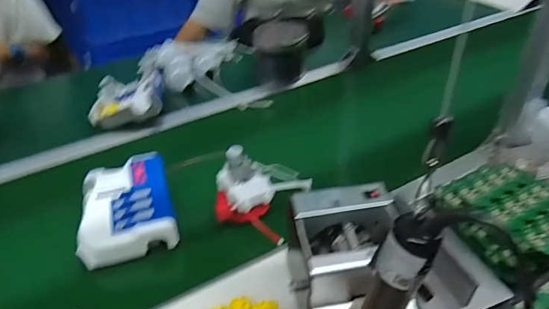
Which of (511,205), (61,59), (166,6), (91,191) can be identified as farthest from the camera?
(61,59)

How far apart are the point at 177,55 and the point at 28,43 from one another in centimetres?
43.6

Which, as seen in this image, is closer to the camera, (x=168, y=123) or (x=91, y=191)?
(x=91, y=191)

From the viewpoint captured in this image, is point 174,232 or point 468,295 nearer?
point 468,295

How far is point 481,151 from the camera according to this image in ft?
2.719

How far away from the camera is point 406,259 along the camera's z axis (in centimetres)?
33.0

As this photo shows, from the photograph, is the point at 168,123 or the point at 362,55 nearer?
the point at 168,123

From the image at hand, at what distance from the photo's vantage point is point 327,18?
1298mm

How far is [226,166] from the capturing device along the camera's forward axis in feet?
2.250

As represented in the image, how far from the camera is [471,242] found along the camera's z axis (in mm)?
631

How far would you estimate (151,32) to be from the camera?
211.5 cm

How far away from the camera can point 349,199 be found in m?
0.536

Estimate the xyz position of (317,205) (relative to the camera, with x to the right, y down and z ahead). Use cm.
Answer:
(5.3, 6.4, 52.8)

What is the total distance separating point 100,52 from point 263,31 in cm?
130.1

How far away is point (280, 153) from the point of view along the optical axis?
44.24 inches

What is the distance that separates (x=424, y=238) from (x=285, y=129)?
0.812 m

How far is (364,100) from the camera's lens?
1.160 metres

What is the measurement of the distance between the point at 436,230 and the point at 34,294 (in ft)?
2.914

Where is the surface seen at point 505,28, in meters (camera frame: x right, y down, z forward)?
(0.660, -0.360, 1.219)

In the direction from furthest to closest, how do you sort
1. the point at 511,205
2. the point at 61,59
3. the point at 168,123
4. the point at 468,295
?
1. the point at 61,59
2. the point at 168,123
3. the point at 511,205
4. the point at 468,295

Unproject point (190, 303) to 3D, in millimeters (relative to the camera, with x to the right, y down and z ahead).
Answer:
(-117, 206, 591)

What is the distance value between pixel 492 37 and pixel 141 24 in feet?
5.069

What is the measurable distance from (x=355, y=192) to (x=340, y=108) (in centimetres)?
64.1
